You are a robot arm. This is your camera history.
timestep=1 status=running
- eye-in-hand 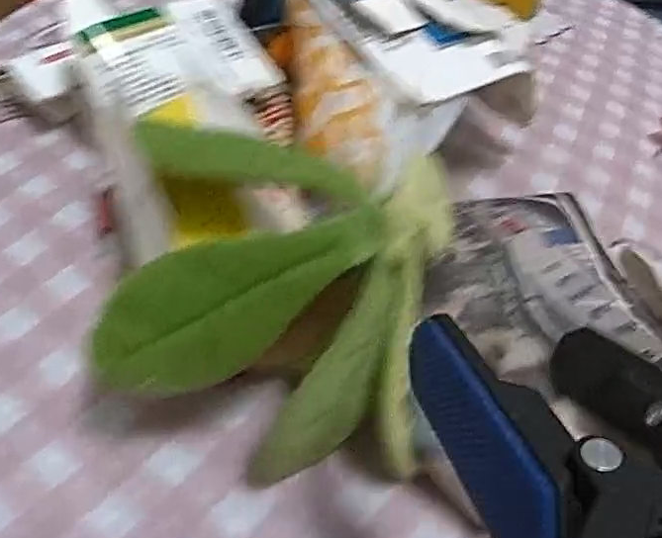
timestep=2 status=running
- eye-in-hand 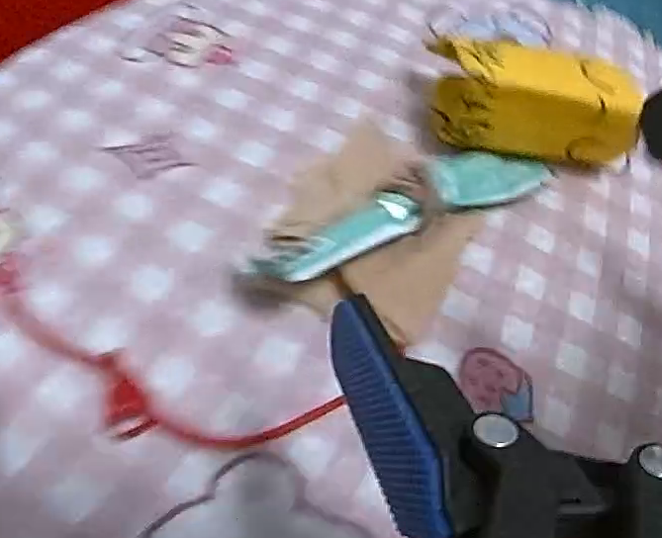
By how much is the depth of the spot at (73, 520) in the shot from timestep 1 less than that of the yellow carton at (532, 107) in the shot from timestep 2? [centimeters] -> 8.3 cm.
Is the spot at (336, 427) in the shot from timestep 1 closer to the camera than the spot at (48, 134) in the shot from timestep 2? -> Yes.
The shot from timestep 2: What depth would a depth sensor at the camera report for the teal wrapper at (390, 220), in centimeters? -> 20.8 cm.
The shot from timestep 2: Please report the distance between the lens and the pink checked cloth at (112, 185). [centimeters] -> 21.6 cm.
